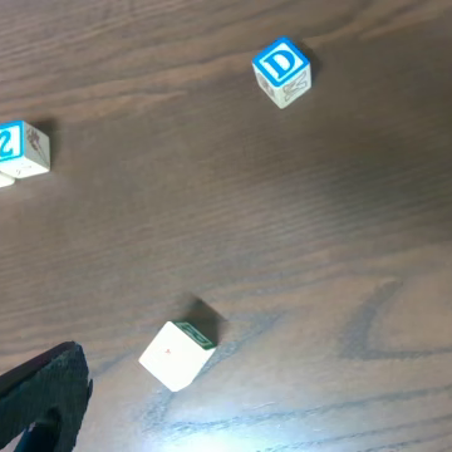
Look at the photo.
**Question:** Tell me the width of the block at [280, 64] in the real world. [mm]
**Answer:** 35

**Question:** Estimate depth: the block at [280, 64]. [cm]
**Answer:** 27.6

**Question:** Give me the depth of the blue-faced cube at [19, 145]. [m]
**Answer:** 0.286

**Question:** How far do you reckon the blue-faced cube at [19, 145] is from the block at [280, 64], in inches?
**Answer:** 7.6

